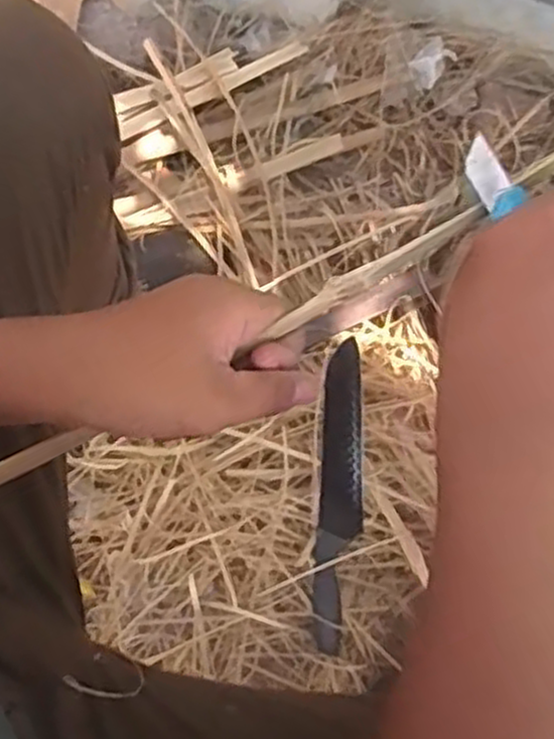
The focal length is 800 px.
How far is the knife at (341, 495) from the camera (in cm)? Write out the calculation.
Opposite edges: (351, 337), (329, 654)
True span across the view ≈ 31.6 cm
Span in pixels = √((351 - 329)² + (654 - 337)²) = 318 px
Depth = focal length × true span / span in pixels = 800 × 31.6 / 318 = 79.5 cm
